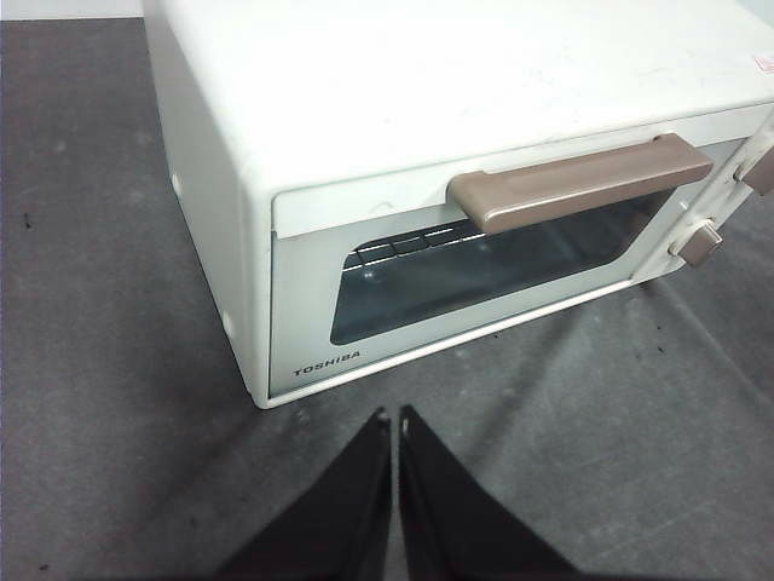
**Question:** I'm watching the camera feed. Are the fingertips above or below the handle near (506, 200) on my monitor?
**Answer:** below

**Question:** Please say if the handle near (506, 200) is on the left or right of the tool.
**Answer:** right

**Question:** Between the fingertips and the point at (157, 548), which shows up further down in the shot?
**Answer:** the point at (157, 548)

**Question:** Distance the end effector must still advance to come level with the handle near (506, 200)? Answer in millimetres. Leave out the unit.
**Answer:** 100

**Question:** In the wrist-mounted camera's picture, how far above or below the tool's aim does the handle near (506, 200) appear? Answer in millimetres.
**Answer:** up: 30

